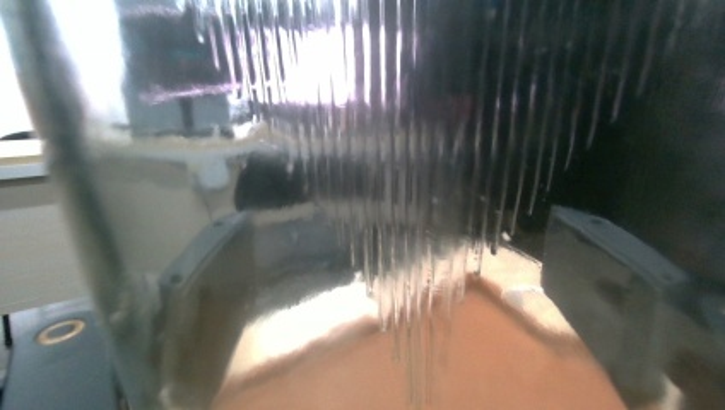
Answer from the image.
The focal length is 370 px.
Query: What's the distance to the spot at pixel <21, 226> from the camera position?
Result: Somewhere near 111.3 centimetres.
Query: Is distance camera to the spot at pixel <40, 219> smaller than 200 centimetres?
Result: Yes.
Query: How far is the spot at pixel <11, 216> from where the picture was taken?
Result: 109.3 centimetres, roughly.
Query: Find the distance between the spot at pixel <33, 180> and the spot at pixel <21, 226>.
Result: Just about 14.9 centimetres.
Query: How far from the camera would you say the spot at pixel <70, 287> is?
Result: Maybe 122.8 centimetres.
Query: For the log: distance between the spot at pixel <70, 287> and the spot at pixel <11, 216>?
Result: 28.7 centimetres
